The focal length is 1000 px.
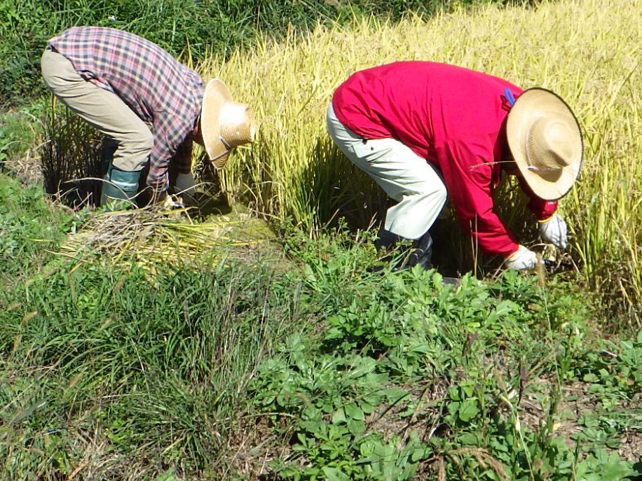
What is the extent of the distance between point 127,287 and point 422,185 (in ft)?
3.96

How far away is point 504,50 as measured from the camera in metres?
5.75

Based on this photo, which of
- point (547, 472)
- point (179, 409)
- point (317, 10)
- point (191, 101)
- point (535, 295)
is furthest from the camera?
point (317, 10)

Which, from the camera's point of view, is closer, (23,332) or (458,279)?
(23,332)

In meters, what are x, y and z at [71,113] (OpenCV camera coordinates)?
(-1.40, -0.72, 5.68)

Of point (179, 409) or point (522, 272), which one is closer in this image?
point (179, 409)

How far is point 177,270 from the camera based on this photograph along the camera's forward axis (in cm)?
371

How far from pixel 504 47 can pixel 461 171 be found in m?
2.38

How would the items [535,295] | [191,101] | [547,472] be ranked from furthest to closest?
[191,101] > [535,295] > [547,472]

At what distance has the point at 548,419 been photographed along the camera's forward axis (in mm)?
2622

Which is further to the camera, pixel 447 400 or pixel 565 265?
pixel 565 265

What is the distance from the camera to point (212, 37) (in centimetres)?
739

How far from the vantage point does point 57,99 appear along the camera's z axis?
213 inches

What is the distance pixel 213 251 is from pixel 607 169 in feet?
5.38

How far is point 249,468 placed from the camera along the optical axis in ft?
9.98

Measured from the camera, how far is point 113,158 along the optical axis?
4.78 m

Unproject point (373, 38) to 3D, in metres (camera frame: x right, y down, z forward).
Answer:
(0.33, -1.27, 6.25)

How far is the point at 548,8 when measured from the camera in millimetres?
7999

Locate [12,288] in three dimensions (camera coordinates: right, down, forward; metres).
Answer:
(-1.11, 0.17, 3.71)

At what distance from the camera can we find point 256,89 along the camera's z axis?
5372mm

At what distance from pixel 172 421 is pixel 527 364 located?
115cm

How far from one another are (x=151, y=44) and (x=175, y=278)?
144 centimetres

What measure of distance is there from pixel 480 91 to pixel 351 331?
107 centimetres
